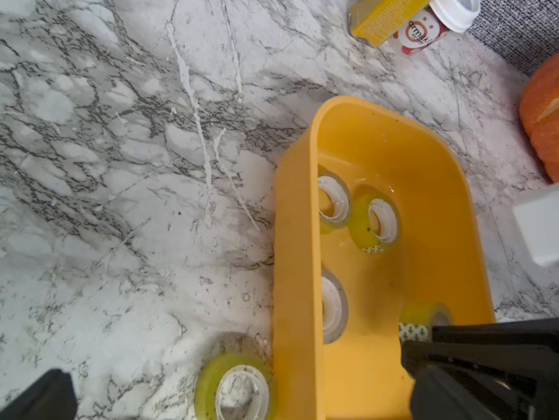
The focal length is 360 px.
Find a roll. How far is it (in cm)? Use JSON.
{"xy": [204, 404], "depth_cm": 19.3}
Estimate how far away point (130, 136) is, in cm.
23.4
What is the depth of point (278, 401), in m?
0.211
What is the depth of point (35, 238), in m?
0.192
